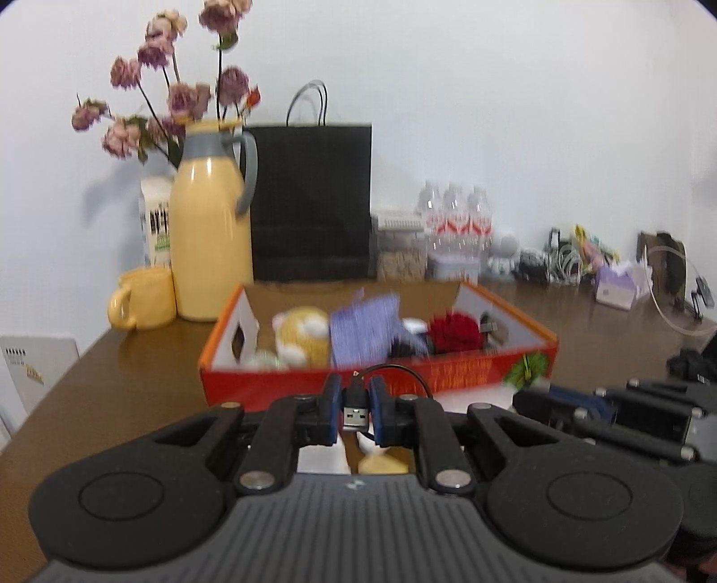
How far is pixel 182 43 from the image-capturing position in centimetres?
52.4

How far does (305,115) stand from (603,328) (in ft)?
2.430

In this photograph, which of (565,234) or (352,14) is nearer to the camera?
(352,14)

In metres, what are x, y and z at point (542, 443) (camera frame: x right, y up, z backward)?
(0.049, -0.038, -0.073)

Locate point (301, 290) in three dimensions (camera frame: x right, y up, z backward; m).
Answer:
(-0.075, 0.013, -0.452)

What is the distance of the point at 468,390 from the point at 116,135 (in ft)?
1.991

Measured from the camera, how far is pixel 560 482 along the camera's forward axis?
51mm

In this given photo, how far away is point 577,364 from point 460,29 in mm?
804

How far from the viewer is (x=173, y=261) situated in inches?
18.60

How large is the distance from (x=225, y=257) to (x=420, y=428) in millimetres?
460

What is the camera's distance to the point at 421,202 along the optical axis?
0.748 m

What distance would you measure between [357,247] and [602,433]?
1.860 ft

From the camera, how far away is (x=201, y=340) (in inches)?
16.87

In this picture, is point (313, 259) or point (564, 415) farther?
point (313, 259)

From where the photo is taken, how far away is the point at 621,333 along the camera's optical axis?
468 millimetres

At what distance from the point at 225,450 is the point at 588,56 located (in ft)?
4.164

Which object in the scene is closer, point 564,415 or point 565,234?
point 564,415

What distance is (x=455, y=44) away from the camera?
0.624m

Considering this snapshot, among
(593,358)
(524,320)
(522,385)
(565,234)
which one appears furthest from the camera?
(565,234)

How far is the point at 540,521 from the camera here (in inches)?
1.64

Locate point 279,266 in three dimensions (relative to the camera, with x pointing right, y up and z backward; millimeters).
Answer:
(-148, 64, -633)

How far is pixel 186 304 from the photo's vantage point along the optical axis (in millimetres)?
482

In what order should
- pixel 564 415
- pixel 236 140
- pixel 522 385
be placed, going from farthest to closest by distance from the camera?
pixel 236 140
pixel 522 385
pixel 564 415
